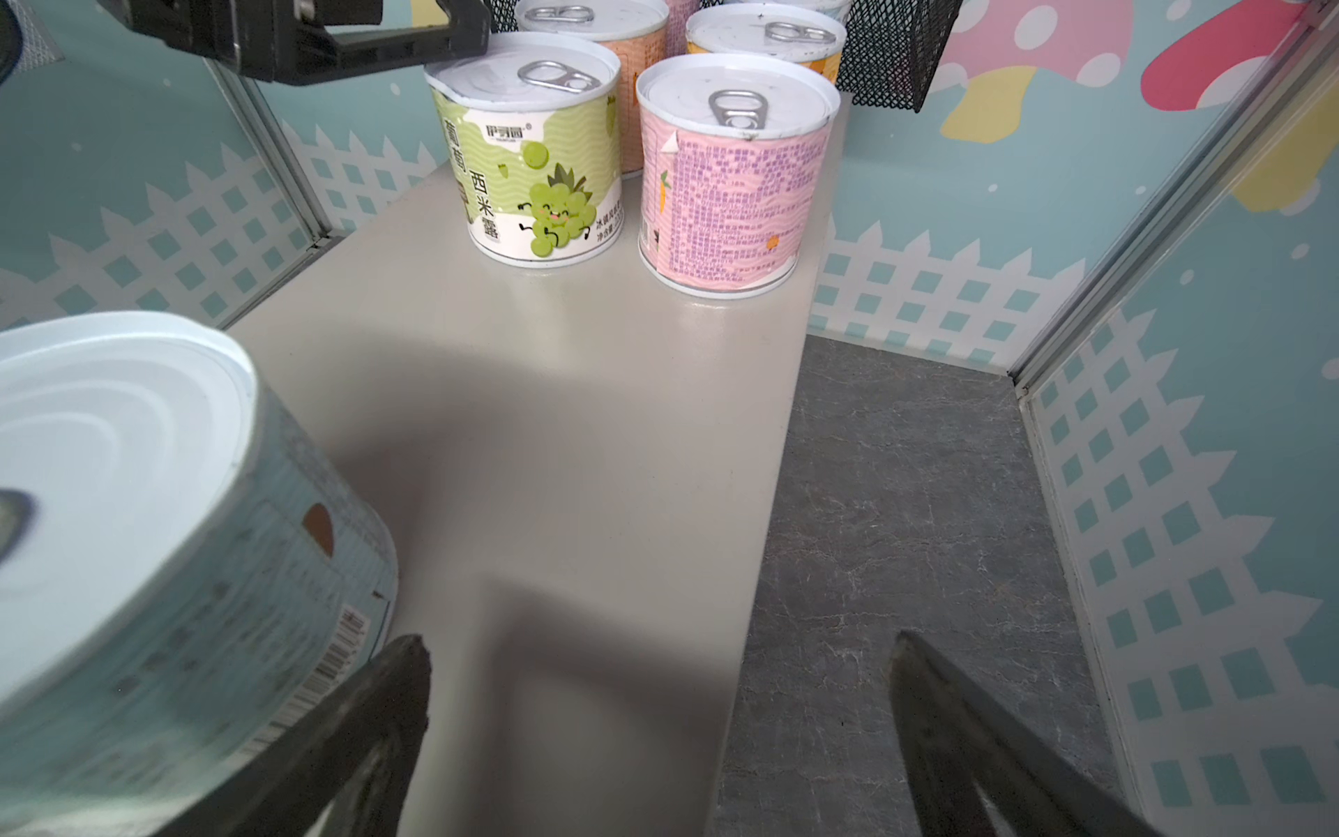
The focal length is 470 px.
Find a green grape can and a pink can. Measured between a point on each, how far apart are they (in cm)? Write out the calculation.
Green grape can: pixel (527, 102), depth ≈ 16.2 cm
Pink can: pixel (736, 114), depth ≈ 16.5 cm
Difference across the image ≈ 7.3 cm
Depth difference = 16.5 − 16.2 = 0.3 cm
Straight-line distance = √(difference across the image² + depth difference²) = √(7.3² + 0.3²) = 7.3 cm
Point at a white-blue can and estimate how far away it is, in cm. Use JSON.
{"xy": [197, 562], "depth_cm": 6.7}
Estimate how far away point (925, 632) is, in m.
0.45
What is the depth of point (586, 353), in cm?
17.7
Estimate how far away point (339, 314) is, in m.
0.18
